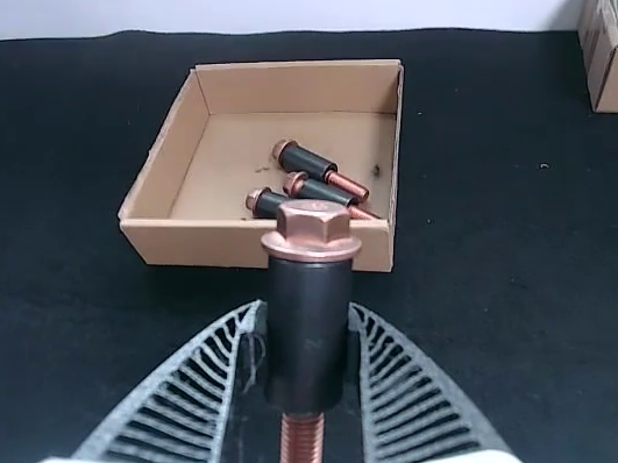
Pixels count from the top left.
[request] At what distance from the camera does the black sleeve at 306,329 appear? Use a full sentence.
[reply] The black sleeve at 306,329 appears at a camera distance of 11.7 centimetres.
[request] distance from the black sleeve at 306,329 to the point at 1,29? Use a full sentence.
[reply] A string stretched from the black sleeve at 306,329 to the point at 1,29 would measure 57.9 centimetres.
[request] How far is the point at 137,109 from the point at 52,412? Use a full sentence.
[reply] The real-world distance between the point at 137,109 and the point at 52,412 is approximately 26.5 centimetres.
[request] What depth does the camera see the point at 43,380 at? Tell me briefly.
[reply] The point at 43,380 is at a depth of 29.9 centimetres.
